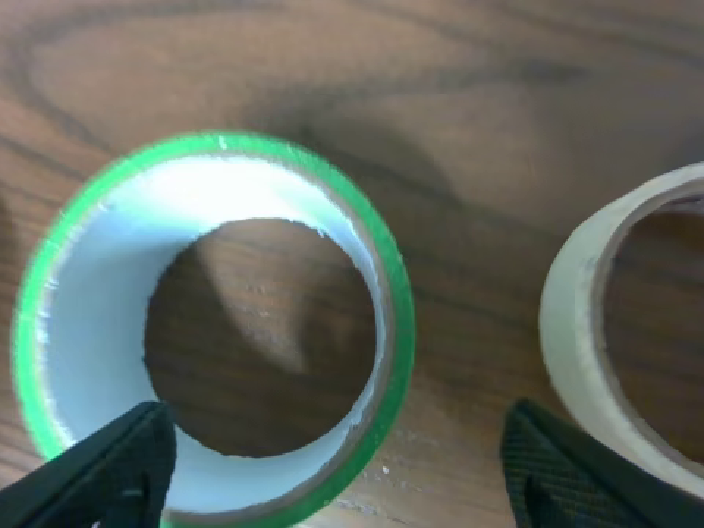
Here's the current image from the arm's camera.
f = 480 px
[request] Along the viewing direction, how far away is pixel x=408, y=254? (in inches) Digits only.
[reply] 6.1
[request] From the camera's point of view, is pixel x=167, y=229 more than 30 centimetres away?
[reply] No
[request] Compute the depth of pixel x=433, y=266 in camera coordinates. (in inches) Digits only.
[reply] 6.1
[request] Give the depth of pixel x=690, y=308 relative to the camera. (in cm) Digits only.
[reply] 15.0
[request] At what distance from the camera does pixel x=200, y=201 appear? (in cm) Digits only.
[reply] 13.3
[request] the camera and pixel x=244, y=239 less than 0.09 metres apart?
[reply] No
